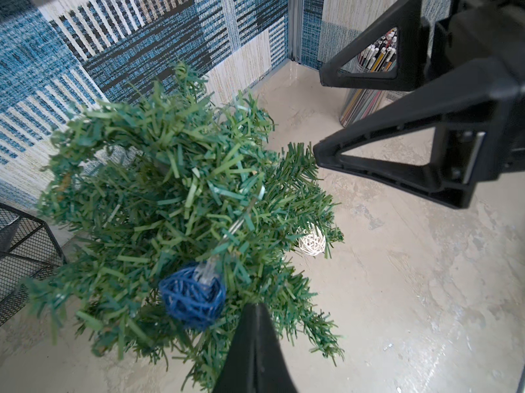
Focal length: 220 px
Q1. From the jaws, how far left or right is the blue ball? Roughly is fine.
A1. 3 cm to the left, roughly.

